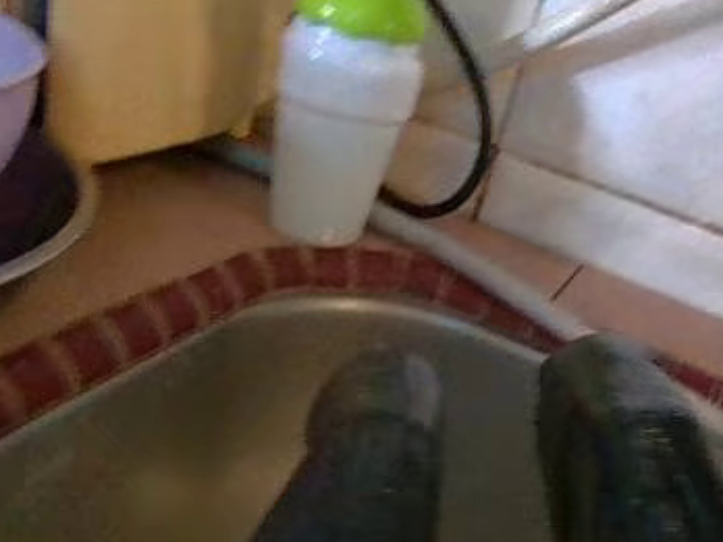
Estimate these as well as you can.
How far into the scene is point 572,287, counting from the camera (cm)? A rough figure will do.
36
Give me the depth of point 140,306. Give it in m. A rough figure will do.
0.27
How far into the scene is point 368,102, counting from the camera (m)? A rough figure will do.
0.31
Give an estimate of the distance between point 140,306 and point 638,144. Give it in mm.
229
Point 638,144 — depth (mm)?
369
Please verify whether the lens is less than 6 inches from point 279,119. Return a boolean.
False
